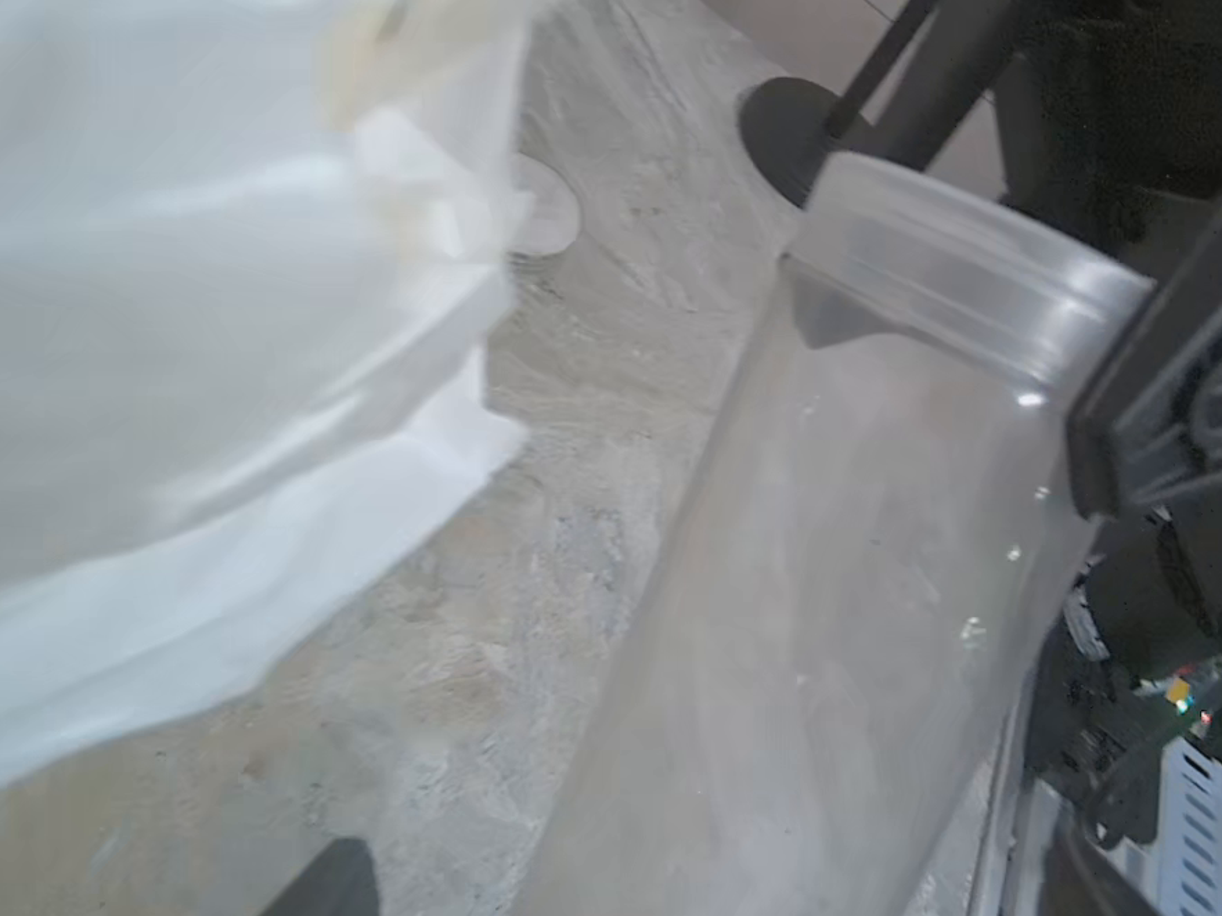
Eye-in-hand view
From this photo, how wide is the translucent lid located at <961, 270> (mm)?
18
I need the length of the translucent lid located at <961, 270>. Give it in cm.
4.5
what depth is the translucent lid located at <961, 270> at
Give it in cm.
12.0
